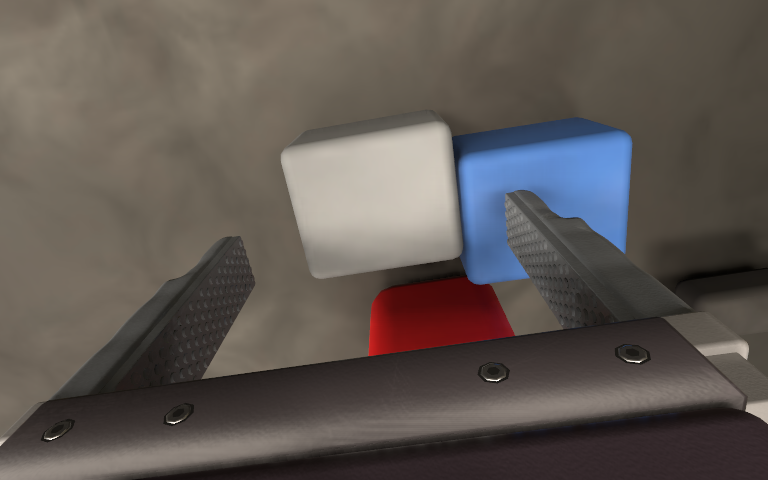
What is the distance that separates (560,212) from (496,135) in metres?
0.050

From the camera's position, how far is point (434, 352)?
0.241 ft

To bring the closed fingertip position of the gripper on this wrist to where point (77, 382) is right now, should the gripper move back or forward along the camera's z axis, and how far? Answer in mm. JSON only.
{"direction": "back", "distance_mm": 83}

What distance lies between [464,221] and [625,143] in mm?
74

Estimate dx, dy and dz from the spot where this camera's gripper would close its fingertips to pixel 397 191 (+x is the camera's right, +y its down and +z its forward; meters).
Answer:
(0.010, -0.021, 0.005)

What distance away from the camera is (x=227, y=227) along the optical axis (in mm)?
256

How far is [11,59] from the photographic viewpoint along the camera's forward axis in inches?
8.70

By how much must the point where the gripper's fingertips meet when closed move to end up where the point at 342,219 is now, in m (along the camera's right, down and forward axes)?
(-0.015, -0.009, 0.010)

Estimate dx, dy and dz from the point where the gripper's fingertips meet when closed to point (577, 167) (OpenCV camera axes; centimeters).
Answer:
(8.6, -3.1, 0.0)

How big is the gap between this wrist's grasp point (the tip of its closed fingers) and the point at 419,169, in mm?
36

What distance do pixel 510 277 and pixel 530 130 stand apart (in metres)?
0.072

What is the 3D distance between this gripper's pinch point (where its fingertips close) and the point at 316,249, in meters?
0.031

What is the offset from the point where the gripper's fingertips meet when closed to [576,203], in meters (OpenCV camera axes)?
(0.089, -0.016, 0.006)

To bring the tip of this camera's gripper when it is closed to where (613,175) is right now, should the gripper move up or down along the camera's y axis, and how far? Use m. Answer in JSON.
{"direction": "up", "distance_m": 0.028}

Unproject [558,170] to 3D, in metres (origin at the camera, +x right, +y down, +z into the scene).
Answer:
(0.075, -0.030, 0.186)

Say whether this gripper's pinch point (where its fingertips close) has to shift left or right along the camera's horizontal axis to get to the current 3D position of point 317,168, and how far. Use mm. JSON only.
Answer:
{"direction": "left", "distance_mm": 25}

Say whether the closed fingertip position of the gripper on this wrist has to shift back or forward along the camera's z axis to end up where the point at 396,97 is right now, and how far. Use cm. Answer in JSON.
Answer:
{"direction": "forward", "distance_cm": 4.2}

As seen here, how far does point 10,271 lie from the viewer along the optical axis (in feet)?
0.877

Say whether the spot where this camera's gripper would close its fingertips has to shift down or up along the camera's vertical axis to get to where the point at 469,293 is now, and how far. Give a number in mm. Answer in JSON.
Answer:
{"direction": "down", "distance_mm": 29}

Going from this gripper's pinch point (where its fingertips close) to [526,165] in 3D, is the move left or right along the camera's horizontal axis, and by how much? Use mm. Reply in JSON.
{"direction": "right", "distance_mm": 64}
